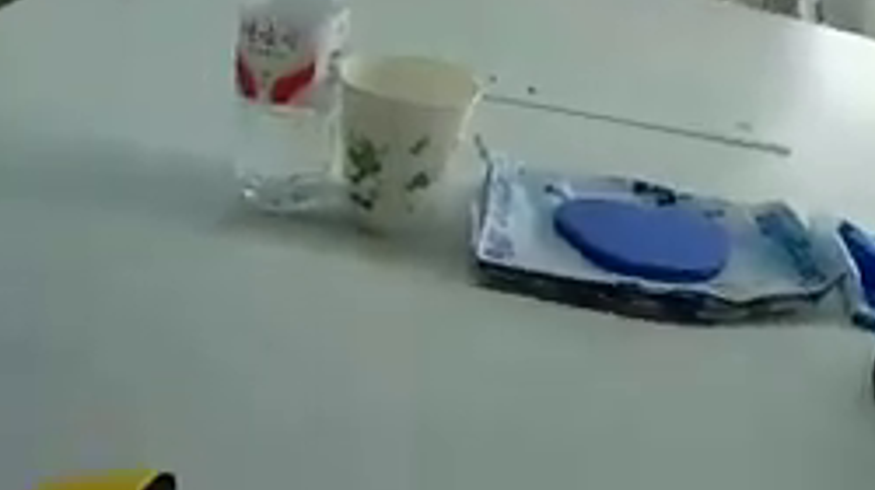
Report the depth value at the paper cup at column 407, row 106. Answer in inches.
14 in

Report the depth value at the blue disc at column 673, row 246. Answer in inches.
16 in

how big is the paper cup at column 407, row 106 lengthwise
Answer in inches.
4 in

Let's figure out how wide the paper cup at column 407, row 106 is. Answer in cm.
6 cm

